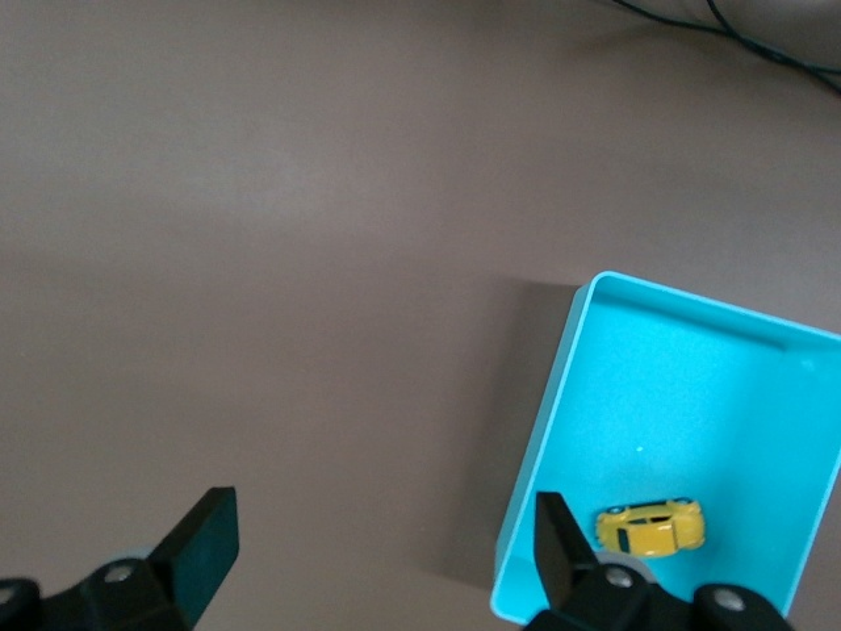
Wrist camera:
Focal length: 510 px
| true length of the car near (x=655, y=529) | 4.2 inches. |
